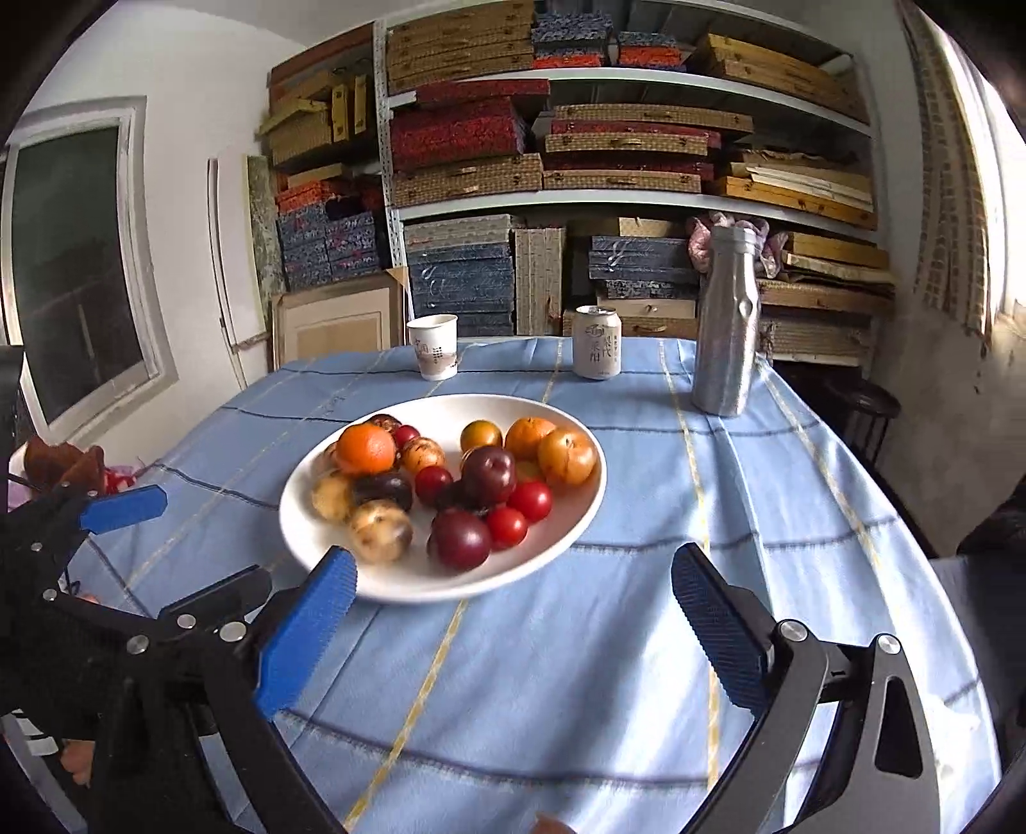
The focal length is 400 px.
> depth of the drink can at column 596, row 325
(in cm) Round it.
47 cm
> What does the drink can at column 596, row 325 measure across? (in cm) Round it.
6 cm
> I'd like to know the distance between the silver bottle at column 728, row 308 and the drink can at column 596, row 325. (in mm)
169 mm
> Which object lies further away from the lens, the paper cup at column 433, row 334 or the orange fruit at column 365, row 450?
The paper cup
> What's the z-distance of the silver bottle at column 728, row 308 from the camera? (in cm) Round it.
35 cm
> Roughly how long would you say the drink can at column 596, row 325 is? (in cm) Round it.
10 cm
